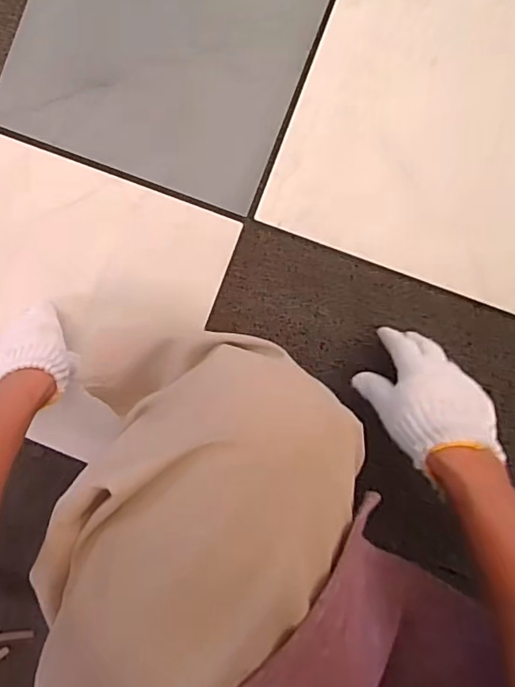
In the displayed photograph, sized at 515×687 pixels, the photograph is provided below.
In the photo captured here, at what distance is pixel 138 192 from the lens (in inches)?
20.96

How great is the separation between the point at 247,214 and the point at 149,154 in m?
0.125

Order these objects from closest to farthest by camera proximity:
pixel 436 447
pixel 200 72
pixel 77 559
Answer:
pixel 77 559 → pixel 436 447 → pixel 200 72

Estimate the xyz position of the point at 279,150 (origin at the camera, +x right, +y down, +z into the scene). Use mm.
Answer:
(19, -210, 554)

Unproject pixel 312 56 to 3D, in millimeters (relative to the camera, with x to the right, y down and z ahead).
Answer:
(56, -306, 536)

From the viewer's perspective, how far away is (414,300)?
1.981 ft

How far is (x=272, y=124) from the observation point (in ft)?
1.792

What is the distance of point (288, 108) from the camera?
21.39 inches

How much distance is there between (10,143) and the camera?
0.505m

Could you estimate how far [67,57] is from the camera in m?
0.491

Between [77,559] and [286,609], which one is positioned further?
[77,559]

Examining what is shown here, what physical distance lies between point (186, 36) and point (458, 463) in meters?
0.463

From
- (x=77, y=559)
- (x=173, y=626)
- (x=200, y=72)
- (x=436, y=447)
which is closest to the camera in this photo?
(x=173, y=626)

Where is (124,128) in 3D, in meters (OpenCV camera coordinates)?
(-0.146, -0.237, 0.532)

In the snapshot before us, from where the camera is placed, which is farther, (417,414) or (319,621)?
(417,414)

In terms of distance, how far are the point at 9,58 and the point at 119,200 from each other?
0.194 metres

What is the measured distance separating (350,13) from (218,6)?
0.138 meters

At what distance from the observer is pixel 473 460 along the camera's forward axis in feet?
1.478

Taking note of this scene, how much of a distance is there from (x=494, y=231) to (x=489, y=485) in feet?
0.945

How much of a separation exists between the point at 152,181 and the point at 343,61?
0.236 m

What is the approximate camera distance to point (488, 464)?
45.6 cm

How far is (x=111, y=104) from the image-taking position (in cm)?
52.2

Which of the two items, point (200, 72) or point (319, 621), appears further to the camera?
point (200, 72)
